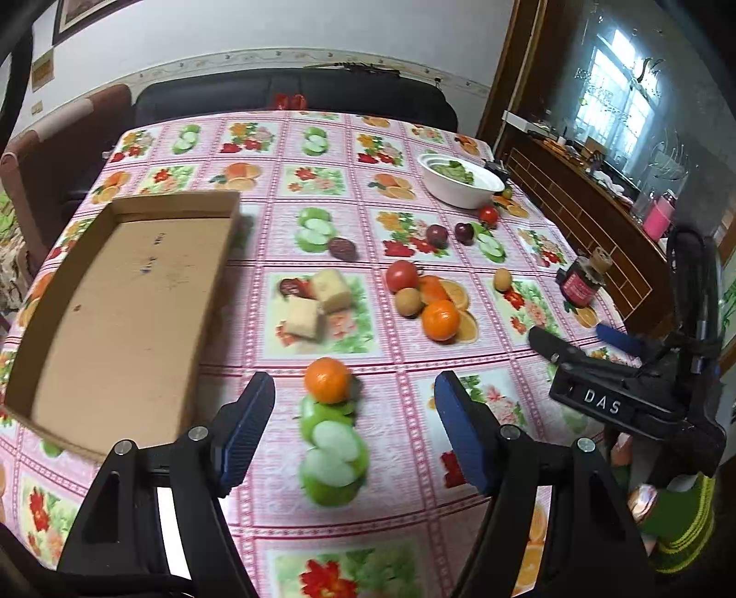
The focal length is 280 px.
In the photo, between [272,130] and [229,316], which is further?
[272,130]

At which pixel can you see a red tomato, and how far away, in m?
(401, 275), 0.268 m

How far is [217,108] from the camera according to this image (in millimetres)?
1080

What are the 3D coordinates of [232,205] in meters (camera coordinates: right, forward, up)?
(-0.147, 0.307, 0.116)

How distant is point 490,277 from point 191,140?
543 millimetres

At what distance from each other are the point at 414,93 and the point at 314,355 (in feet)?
5.29

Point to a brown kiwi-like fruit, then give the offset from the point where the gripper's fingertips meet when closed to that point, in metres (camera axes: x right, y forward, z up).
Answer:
(408, 301), offset (0.050, 0.124, 0.034)

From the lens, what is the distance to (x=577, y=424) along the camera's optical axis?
200 millimetres

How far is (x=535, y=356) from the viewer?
0.837 ft

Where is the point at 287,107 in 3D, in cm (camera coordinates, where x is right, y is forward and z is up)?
(-31.0, 107.9, 91.1)

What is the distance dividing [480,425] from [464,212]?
407 millimetres

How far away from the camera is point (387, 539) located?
13.5cm

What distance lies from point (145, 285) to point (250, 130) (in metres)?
0.36

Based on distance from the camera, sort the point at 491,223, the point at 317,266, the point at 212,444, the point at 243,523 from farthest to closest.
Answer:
the point at 491,223
the point at 317,266
the point at 243,523
the point at 212,444

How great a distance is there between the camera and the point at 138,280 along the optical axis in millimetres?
231

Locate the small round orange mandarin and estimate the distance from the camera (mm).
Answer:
[328, 380], 181 mm

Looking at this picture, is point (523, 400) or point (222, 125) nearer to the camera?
point (523, 400)

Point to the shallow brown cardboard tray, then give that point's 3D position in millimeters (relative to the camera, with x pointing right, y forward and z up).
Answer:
(124, 299), at (-227, 215, 2)

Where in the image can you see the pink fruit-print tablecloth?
(460,368)

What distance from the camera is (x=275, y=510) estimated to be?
14.0cm

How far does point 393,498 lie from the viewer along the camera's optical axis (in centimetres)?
15.7

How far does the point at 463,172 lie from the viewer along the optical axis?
1.355 ft
